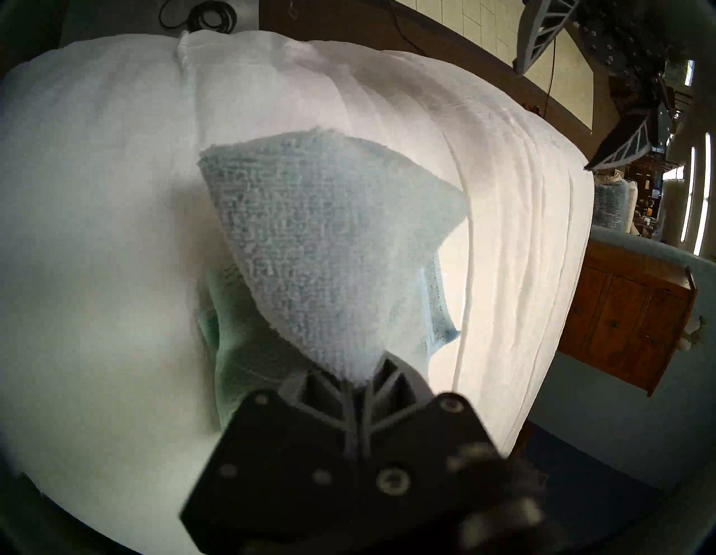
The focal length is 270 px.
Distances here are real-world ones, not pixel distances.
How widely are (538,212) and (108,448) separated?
1.484 ft

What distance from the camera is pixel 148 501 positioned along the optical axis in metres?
0.119

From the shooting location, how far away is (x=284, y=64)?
0.188 metres

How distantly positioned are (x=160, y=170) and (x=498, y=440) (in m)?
0.821

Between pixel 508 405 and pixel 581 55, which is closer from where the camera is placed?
pixel 508 405

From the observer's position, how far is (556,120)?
2.204 m

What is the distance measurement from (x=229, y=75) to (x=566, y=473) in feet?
9.081

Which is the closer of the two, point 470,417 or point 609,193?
point 470,417

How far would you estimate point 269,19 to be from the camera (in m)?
0.696

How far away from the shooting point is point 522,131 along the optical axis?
1.057 feet

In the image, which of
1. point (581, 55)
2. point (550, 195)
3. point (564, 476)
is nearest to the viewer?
point (550, 195)

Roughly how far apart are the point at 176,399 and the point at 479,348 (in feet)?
1.061

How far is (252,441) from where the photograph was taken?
2.37 inches

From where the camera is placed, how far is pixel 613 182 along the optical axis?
2.348 metres

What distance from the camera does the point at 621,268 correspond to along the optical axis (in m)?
1.164

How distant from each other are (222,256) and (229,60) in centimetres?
13.7

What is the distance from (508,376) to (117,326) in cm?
50.1

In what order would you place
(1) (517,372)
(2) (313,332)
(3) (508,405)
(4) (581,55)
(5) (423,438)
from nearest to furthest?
(5) (423,438), (2) (313,332), (1) (517,372), (3) (508,405), (4) (581,55)

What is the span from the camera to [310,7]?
76.1 centimetres

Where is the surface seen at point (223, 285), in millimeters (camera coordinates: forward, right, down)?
(121, -59, 6)

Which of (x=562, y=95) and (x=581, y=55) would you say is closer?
(x=562, y=95)

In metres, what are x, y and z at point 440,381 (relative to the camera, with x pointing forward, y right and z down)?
(0.291, 0.096, 0.120)

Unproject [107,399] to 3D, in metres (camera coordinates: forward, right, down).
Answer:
(0.102, -0.113, 0.059)
